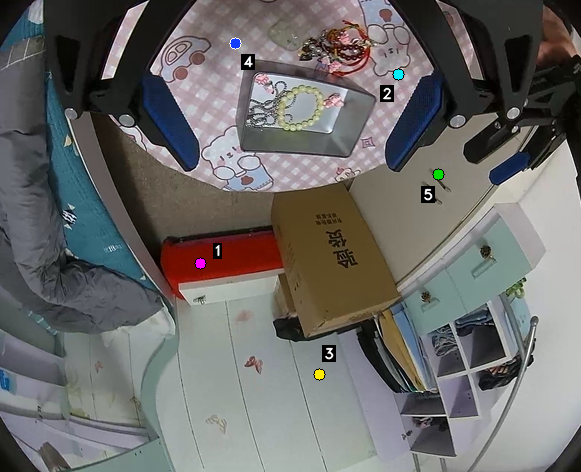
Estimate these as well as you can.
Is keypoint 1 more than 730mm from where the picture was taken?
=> Yes.
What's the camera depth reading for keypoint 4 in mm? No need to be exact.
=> About 181mm.
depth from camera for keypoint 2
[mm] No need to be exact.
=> About 250mm.
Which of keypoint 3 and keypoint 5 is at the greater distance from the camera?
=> Keypoint 3.
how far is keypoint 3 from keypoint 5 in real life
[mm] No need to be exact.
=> About 1381mm.
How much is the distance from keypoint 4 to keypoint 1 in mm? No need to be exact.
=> About 1304mm.
